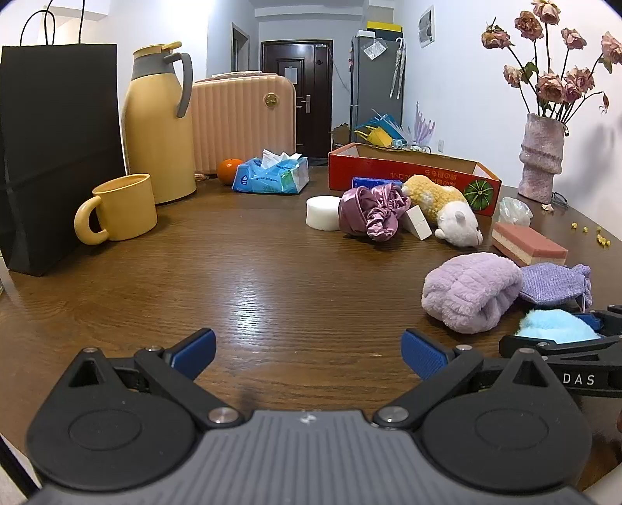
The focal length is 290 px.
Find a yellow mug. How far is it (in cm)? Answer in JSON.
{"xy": [121, 208], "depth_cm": 33.5}
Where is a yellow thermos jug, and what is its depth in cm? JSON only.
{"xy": [159, 124], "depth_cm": 42.0}
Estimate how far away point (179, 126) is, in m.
0.45
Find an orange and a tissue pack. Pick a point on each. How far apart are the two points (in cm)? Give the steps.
Orange: at (229, 171), depth ≈ 56.1 cm
Tissue pack: at (272, 175), depth ≈ 51.2 cm
Offset across the image ≈ 9.9 cm
Depth offset = 56.1 − 51.2 = 4.9 cm
Distance = √(offset across the image² + depth offset²) = √(9.9² + 4.9²) = 11.0 cm
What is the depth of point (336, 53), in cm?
382.5
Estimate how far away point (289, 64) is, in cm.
398.2
